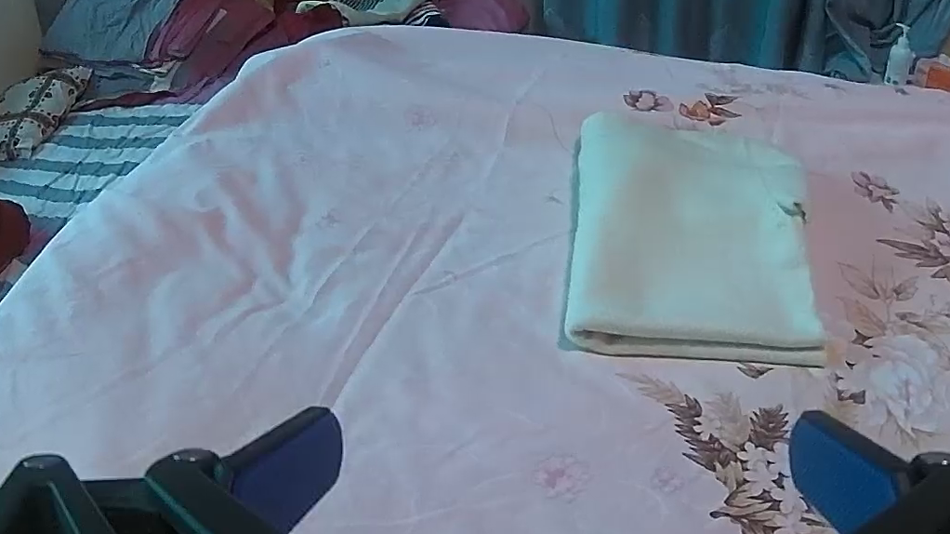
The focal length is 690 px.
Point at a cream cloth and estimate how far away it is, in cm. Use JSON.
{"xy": [691, 252], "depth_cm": 49.2}
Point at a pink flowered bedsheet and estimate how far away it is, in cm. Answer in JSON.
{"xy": [350, 235], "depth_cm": 54.5}
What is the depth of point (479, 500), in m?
0.360
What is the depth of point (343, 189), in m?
0.597
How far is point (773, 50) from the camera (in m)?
1.779
